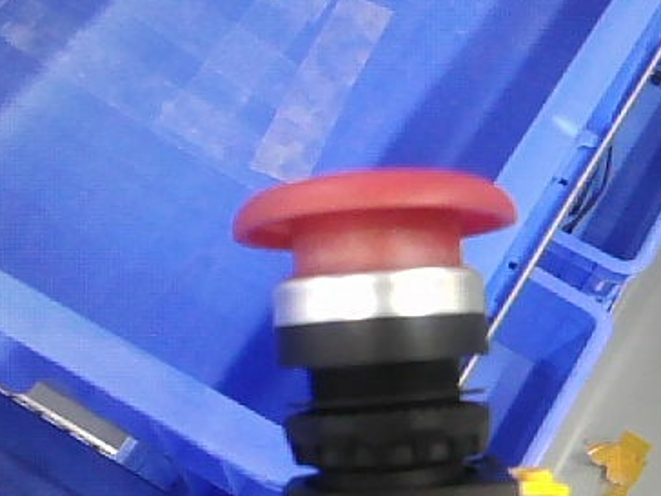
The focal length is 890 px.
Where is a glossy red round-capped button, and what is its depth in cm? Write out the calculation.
Pixel: (378, 218)
Edges: (234, 231), (515, 209)
Apparent size = √((515 - 234)² + (231 - 209)²) = 282 px
Physical size ≈ 3.8 cm
Depth = focal length × physical size / apparent size = 890 × 3.8 / 282 = 12.0 cm
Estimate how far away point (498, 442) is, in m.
0.99
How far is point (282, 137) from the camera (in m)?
0.47
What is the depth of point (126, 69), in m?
0.47
